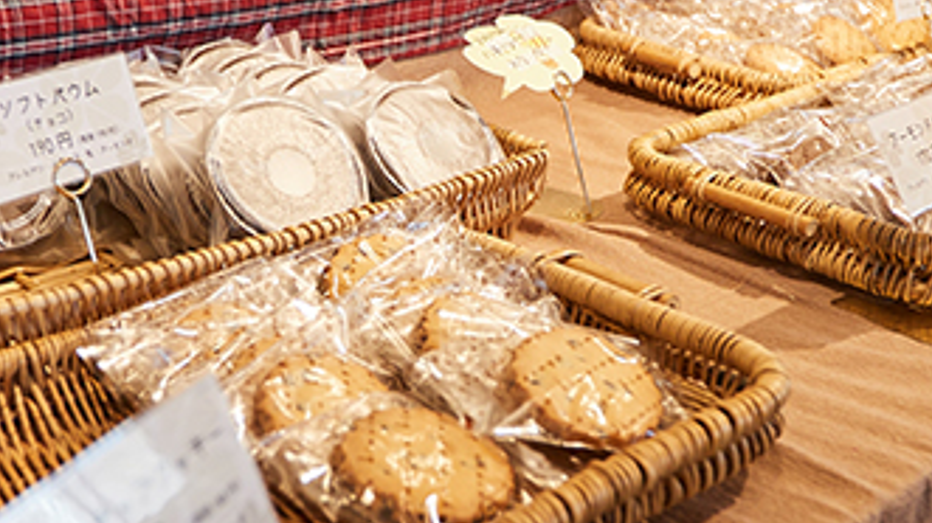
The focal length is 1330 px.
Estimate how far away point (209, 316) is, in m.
0.643
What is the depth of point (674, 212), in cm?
84.6
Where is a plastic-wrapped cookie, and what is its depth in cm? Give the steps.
Location: (423, 468)
Opposite edges: (339, 445), (511, 493)
Apparent size = √((511 − 339)² + (493 − 445)²) = 179 px
Actual size ≈ 7.4 cm
Distance = focal length × actual size ÷ apparent size = 1330 × 7.4 ÷ 179 = 55.0 cm
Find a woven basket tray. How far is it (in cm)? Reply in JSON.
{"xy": [111, 279], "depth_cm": 65.0}
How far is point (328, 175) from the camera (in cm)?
77.9
